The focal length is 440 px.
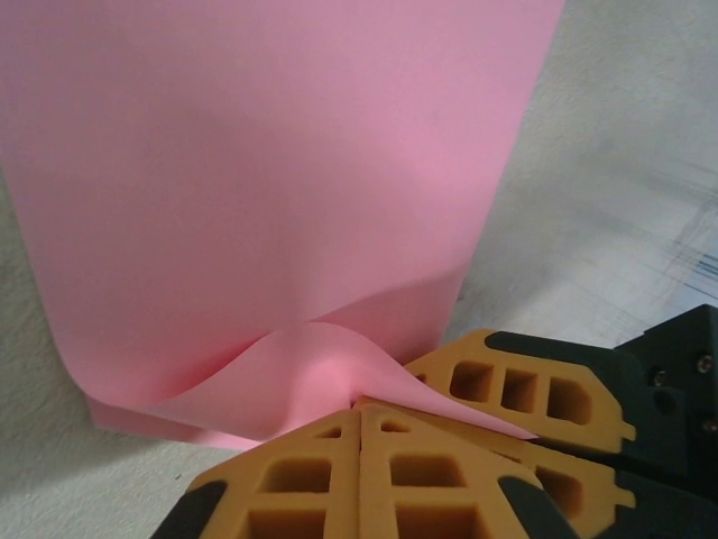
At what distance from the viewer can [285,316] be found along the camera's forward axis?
0.09 meters

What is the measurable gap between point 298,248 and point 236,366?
0.03 meters

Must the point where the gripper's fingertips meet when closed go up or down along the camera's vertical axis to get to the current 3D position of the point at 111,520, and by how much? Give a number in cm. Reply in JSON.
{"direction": "down", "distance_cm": 1.7}

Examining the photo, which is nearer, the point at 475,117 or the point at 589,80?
the point at 475,117

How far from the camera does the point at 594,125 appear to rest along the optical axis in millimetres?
141

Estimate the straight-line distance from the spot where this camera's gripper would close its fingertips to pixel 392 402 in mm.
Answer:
10

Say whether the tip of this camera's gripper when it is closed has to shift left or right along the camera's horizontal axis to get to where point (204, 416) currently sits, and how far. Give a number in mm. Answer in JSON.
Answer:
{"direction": "left", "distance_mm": 28}

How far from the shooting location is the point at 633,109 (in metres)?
0.15

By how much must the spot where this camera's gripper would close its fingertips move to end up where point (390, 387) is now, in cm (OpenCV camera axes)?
(0.7, -0.8, 0.1)

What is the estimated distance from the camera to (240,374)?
82mm

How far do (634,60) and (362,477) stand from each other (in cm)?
14.9

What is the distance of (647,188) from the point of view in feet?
0.72

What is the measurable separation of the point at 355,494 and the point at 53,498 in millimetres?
55

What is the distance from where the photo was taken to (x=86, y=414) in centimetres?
7.1

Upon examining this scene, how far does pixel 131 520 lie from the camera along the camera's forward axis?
91 millimetres

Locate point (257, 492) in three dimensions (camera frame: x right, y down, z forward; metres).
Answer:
(-0.014, 0.032, 0.061)

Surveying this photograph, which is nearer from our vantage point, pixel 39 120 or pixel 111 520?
pixel 39 120

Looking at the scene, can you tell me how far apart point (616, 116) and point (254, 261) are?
13.9cm

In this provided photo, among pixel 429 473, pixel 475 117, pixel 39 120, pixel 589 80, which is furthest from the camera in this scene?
pixel 589 80

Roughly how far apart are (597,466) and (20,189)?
0.12 meters

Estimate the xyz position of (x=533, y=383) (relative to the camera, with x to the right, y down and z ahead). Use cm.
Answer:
(4.6, 3.0, 11.1)

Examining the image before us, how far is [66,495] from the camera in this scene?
3.03 inches

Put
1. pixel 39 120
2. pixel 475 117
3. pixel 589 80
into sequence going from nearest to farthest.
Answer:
1. pixel 39 120
2. pixel 475 117
3. pixel 589 80

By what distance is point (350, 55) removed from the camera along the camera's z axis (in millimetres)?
70

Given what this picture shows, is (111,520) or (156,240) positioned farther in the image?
(111,520)

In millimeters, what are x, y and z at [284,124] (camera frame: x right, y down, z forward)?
(-11, -22, 68)

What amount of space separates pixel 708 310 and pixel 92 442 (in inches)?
5.74
